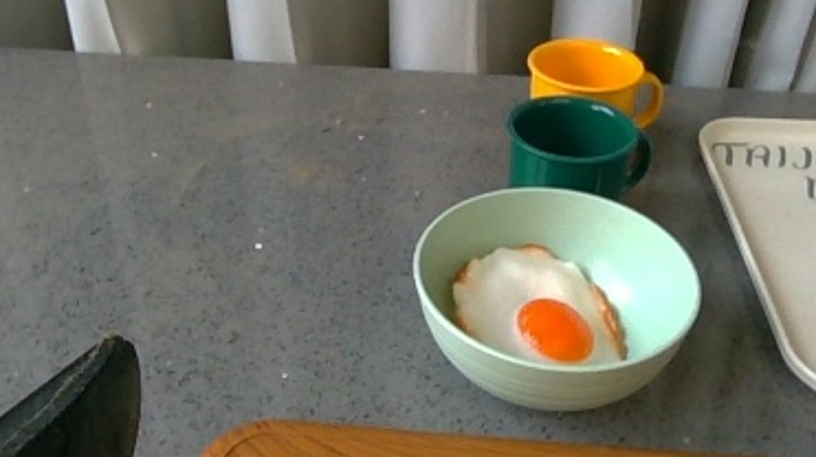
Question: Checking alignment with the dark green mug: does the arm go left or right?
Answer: right

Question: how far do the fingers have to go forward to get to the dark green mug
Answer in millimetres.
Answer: approximately 389 mm

